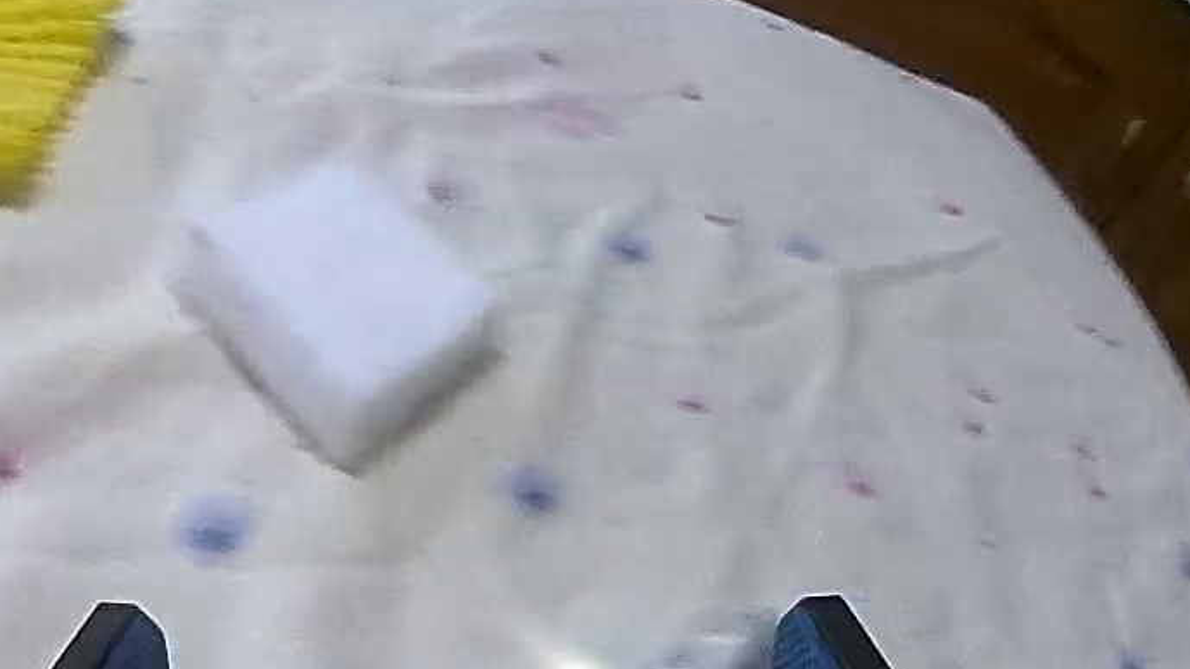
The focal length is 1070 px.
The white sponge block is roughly 6.2 cm across.
